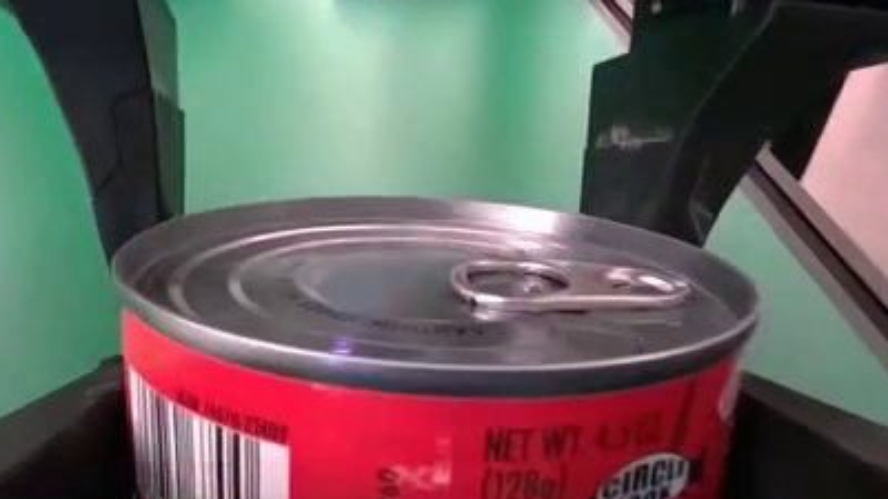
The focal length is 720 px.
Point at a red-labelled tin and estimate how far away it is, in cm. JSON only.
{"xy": [431, 369], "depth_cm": 6.5}
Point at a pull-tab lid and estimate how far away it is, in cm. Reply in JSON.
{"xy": [451, 298], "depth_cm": 9.1}
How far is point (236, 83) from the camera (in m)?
0.290
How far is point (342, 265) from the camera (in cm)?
10.0
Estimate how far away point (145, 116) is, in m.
0.114
